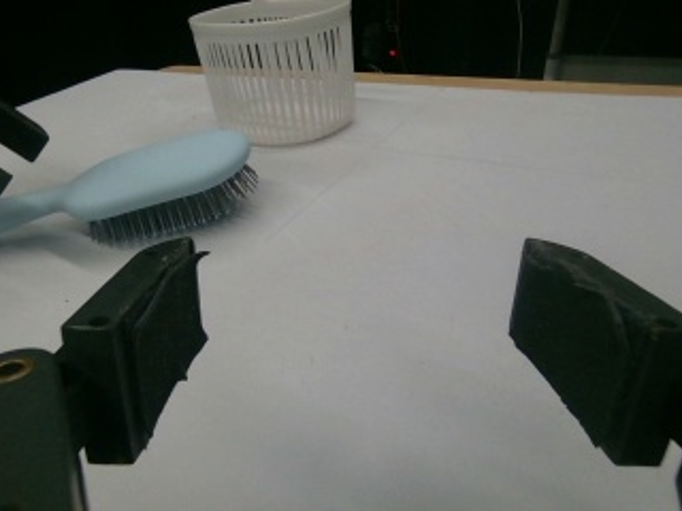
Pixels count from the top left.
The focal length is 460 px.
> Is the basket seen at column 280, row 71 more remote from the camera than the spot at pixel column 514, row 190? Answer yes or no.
Yes.
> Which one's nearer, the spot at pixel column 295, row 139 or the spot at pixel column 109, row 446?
The spot at pixel column 109, row 446.
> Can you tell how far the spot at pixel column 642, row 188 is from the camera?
27.1 cm.
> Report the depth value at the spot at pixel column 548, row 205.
26.5 cm.
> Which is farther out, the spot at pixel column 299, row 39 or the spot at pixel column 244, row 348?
The spot at pixel column 299, row 39.
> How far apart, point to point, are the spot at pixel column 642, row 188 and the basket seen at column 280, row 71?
24.3 cm.
